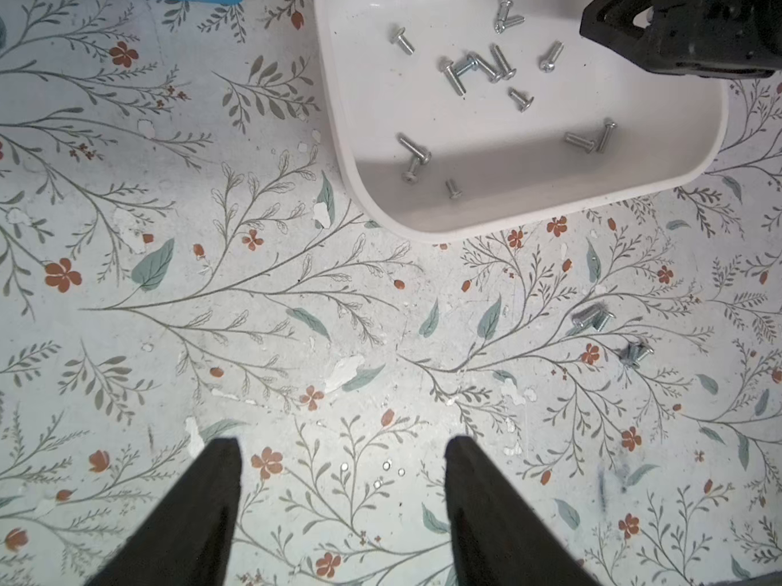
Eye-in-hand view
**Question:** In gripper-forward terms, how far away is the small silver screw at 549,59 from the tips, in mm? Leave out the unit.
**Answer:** 244

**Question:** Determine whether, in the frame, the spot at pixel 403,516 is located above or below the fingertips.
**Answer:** below

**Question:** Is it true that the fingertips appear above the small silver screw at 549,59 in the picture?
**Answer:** no

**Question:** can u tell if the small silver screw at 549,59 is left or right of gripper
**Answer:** right

